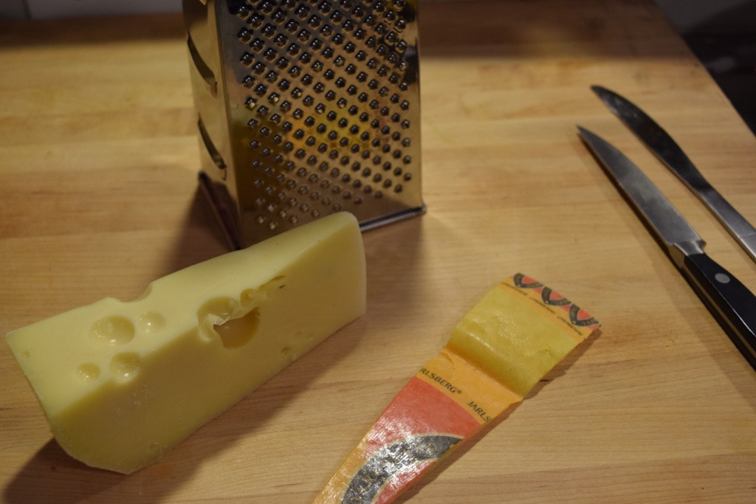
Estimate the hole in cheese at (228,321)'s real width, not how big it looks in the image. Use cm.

2.3 cm.

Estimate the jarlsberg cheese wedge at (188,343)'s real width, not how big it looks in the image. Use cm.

5.3 cm.

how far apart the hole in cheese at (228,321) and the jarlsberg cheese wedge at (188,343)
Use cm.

2.6 cm.

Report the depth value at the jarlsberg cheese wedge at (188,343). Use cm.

46.8 cm.

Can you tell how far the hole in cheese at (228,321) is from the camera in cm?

49.0 cm.

